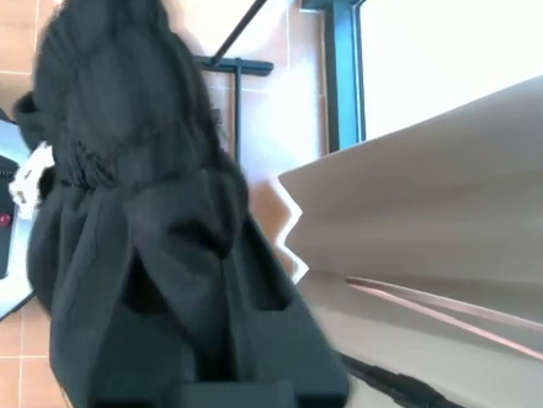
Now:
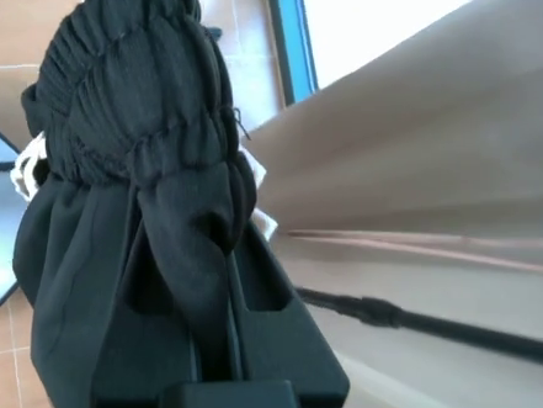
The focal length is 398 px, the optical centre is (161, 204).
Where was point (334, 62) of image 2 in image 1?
[386, 110]
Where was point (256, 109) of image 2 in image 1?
[299, 149]
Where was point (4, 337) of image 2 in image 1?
[13, 342]
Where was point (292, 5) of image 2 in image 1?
[348, 48]
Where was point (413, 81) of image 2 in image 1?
[475, 146]
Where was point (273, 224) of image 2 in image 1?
[301, 268]
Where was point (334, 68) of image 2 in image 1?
[385, 117]
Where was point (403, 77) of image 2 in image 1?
[465, 139]
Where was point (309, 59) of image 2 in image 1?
[359, 104]
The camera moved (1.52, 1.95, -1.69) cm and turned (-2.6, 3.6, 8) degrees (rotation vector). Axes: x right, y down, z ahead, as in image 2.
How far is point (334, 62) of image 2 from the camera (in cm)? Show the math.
Match in image 1: (386, 110)
Lens distortion: small
With the camera's turn undone = (386, 110) rotated by (2.6, -3.6, -8) degrees = (341, 66)
Shift in x = 341 − 334 = 7 px, too small to triangulate
Depth ≈ 118.7 cm
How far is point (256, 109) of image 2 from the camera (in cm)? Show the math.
Match in image 1: (299, 149)
Lens distortion: small
With the camera's turn undone = (299, 149) rotated by (2.6, -3.6, -8) degrees = (263, 115)
Shift in x = 263 − 256 = 7 px, too small to triangulate
Depth ≈ 128.5 cm
